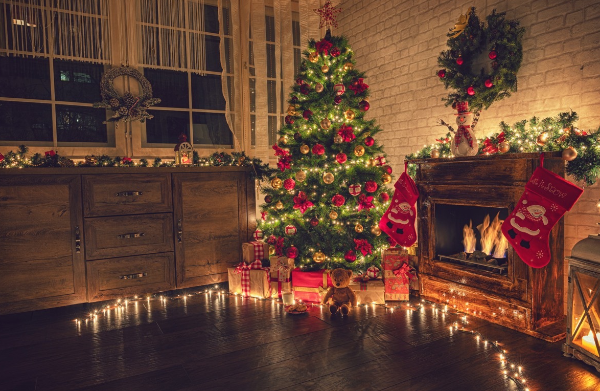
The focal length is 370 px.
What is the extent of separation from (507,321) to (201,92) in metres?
3.28

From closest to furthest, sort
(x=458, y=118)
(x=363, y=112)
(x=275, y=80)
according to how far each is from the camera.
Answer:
1. (x=458, y=118)
2. (x=363, y=112)
3. (x=275, y=80)

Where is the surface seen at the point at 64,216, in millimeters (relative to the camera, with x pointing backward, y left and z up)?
(-2659, 1698, -153)

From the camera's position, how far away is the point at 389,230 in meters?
2.75

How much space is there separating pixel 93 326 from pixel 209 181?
1.33m

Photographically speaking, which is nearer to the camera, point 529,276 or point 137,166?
point 529,276

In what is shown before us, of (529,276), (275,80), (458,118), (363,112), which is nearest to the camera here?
(529,276)

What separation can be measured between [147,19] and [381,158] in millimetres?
2496

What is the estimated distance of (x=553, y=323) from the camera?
7.23 feet

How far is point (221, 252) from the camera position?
10.4 ft

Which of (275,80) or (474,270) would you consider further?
(275,80)

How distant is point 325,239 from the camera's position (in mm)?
2966

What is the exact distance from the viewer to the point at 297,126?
3039 millimetres

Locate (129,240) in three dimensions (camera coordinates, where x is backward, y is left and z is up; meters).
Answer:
(-2.85, 1.32, -0.35)

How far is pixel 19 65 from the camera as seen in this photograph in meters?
3.06

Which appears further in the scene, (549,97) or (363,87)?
(363,87)

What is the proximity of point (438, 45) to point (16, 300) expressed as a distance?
383cm

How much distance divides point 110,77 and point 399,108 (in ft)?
8.80

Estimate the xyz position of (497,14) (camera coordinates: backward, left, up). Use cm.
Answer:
(-270, -143, 132)

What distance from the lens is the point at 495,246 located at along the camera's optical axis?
2.53 metres

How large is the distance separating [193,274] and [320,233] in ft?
3.63

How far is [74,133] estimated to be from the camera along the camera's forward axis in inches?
128

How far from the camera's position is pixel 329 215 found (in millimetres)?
2883
